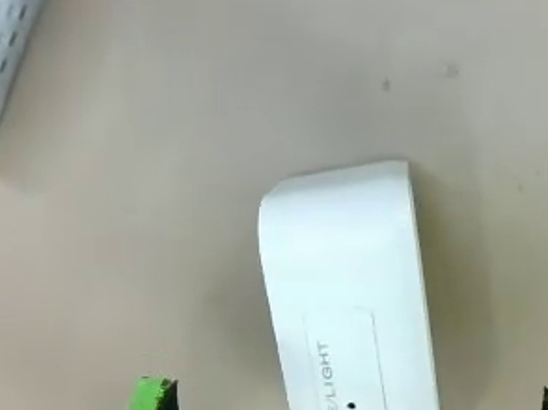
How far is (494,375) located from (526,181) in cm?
7.8

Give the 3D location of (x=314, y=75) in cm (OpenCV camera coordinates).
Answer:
(1.5, -4.8, 24.9)

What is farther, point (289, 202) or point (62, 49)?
point (62, 49)

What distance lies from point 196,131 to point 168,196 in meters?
0.029

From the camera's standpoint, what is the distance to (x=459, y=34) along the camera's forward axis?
0.235 meters

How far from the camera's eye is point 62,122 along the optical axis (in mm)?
274

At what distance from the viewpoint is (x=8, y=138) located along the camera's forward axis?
28.0 cm

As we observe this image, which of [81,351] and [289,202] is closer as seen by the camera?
[289,202]

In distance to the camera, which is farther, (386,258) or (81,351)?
(81,351)

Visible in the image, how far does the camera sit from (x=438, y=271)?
25.1cm

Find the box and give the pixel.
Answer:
(355, 382)

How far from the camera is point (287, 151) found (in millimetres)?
256

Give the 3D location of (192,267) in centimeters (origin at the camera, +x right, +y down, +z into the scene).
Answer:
(-3.3, 2.5, 27.3)

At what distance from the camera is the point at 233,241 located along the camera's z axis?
26.7 cm

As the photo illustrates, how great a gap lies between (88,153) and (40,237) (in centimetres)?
4.6

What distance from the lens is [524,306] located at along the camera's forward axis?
0.812 ft

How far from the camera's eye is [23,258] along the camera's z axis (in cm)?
29.0

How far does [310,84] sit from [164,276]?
0.098 metres
